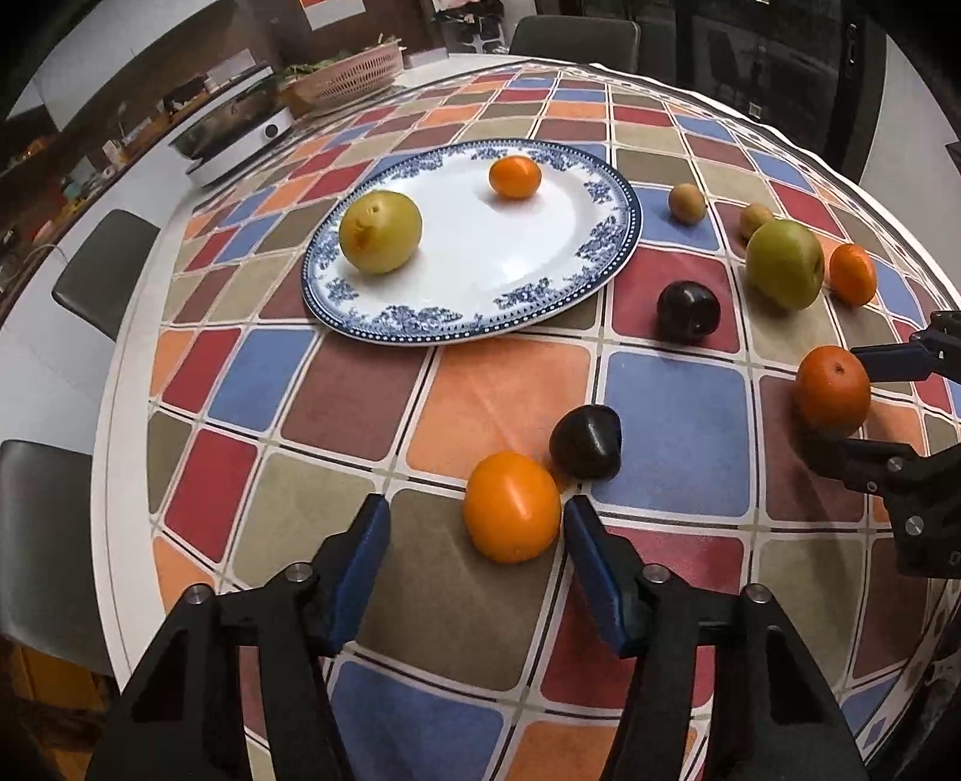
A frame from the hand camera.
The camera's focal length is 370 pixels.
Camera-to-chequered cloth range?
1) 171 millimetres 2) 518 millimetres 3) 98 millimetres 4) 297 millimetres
1)
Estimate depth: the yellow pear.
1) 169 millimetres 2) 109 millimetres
1)
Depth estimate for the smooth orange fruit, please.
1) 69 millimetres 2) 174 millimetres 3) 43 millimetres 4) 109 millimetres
4)
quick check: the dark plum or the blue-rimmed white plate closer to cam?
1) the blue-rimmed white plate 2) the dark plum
2)
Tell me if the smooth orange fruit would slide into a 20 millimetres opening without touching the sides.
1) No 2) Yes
1)
